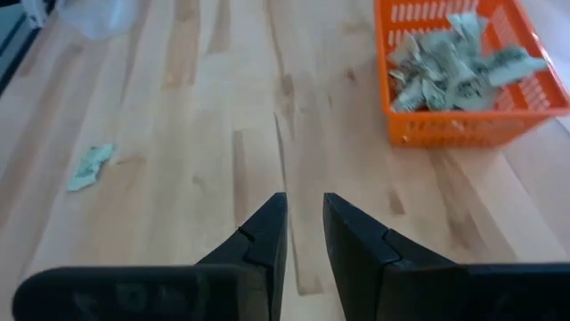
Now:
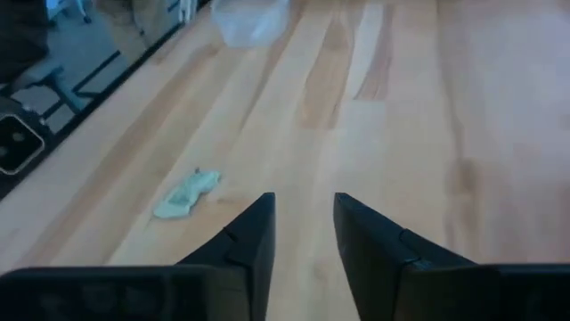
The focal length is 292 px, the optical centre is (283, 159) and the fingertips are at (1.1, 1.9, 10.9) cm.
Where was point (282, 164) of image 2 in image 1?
[160, 121]
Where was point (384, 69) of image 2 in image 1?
[225, 27]
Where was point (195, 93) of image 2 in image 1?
[73, 90]
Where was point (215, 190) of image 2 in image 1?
[112, 157]
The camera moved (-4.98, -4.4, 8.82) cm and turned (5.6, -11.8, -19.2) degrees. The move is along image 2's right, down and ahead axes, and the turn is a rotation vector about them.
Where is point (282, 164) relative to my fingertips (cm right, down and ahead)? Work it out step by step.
Match in image 1: (160, 121)
Lens distortion: small
Corrected for the turn = (160, 121) rotated by (-5.6, 11.8, 19.2) degrees = (239, 125)
Shift in x = 239 - 282 = -43 px
Pixels from centre = 239 - 283 = -44 px
Depth = (focal length * move right - pixels from centre * move ahead) / shift = (292 * (-4.98) - (-44) * 8.82) / (-43) = (-1454.16 - (-388.08)) / (-43) = -1066.08 / (-43) = 24.8 cm
Right of the camera = (x - centre x) * depth / focal length = (282 - 283) * 24.8 / 292 = -0.1 cm
Down from the camera = (y - centre y) * depth / focal length = (164 - 159) * 24.8 / 292 = 0.4 cm
From the fingertips = (right, down, depth) - fingertips = (-0.1, 0.4, 24.8) - (1.1, 1.9, 10.9) = (-1.2, -1.5, 13.9) cm
Is that point where the fingertips would close? no
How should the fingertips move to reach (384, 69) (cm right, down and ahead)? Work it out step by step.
Match in image 1: (225, 27)
Lens distortion: small
Corrected for the turn = (225, 27) rotated by (-5.6, 11.8, 19.2) degrees = (326, 59)
Shift in x = 326 - 384 = -58 px
Pixels from centre = 326 - 283 = 43 px
Depth = (focal length * move right - pixels from centre * move ahead) / shift = (292 * (-4.98) - 43 * 8.82) / (-58) = (-1454.16 - 379.26) / (-58) = -1833.42 / (-58) = 31.6 cm
Right of the camera = (x - centre x) * depth / focal length = (384 - 283) * 31.6 / 292 = 10.9 cm
Down from the camera = (y - centre y) * depth / focal length = (69 - 159) * 31.6 / 292 = -9.7 cm
From the fingertips = (right, down, depth) - fingertips = (10.9, -9.7, 31.6) - (1.1, 1.9, 10.9) = (9.8, -11.6, 20.7) cm
Is that point where the fingertips would close? no
